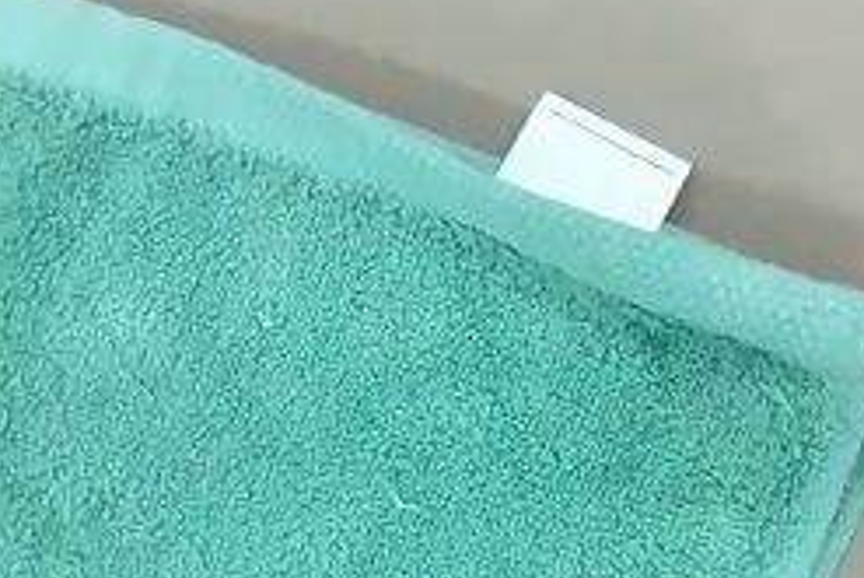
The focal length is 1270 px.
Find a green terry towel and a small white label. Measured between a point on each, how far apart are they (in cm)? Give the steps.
Green terry towel: pixel (148, 411), depth ≈ 26.0 cm
Small white label: pixel (575, 159), depth ≈ 23.4 cm
Difference in the image plane ≈ 10.0 cm
Depth difference = 26.0 - 23.4 = 2.6 cm
Total distance = sqrt(difference in the image plane^2 + depth difference^2) = sqrt(10.0^2 + 2.6^2) = 10.3 cm
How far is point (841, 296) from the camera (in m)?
0.20
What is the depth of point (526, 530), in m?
0.24
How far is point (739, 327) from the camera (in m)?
0.21
